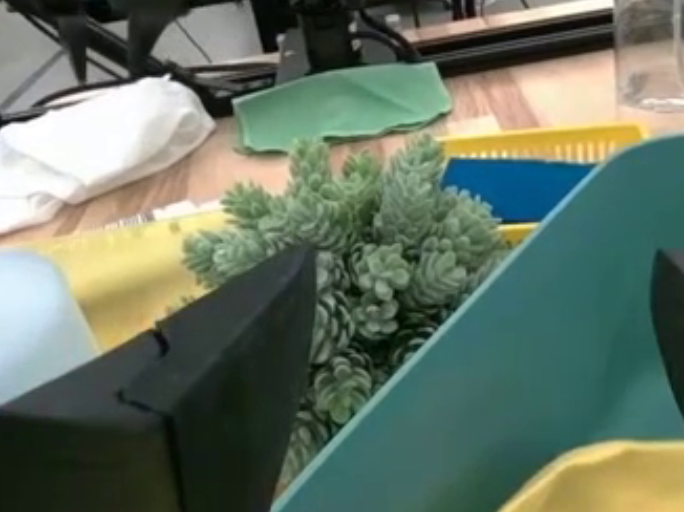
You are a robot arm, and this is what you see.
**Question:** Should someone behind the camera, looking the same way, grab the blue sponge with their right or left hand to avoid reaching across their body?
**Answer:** Right

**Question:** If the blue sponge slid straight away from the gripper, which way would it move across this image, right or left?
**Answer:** Right

